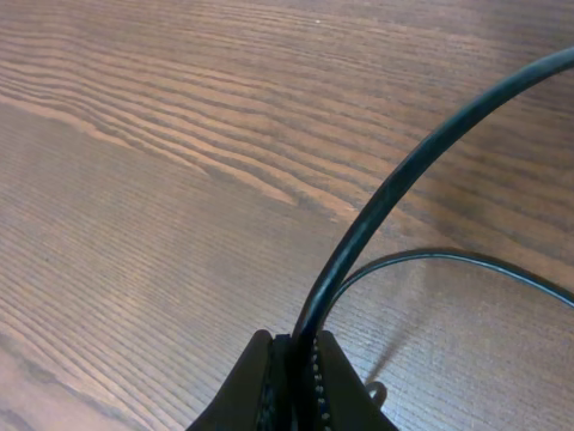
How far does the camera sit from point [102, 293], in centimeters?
It's about 30.2 centimeters away.
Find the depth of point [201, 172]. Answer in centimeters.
It's about 29.4 centimeters away.
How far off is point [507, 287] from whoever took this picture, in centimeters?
Looks like 21.1 centimeters.
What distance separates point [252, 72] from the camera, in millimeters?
I'd estimate 296 millimeters.
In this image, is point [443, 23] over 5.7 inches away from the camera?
yes
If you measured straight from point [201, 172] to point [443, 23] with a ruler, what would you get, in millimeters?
It comes to 197 millimeters.
